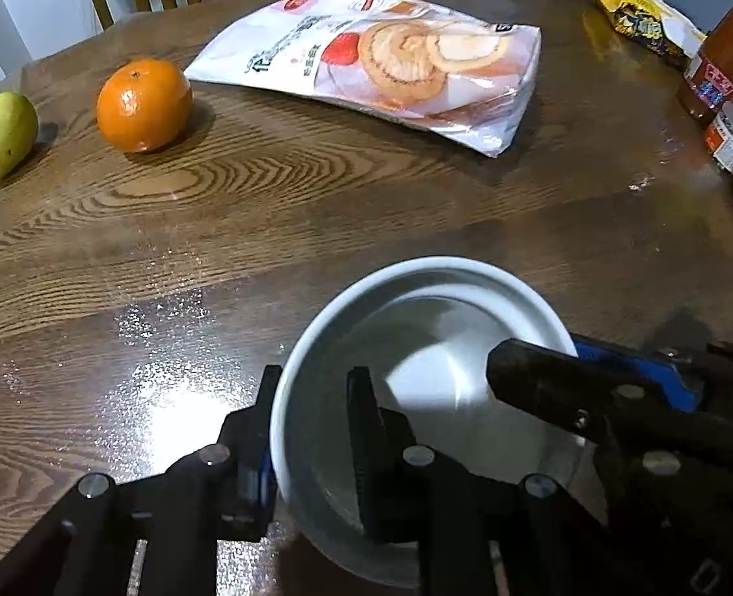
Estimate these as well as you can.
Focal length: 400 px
camera range to the surface at 185,496 - 6 cm
round orange pixel - 144,105
the surface at 519,53–the white round ceramic bowl at 426,322 distance - 17 cm
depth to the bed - not in frame
round dark-brown wooden table position in the image - 257,218
dist the surface at 21,159 to the surface at 473,94 - 30 cm
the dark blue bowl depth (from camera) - can't see any dark blue bowl
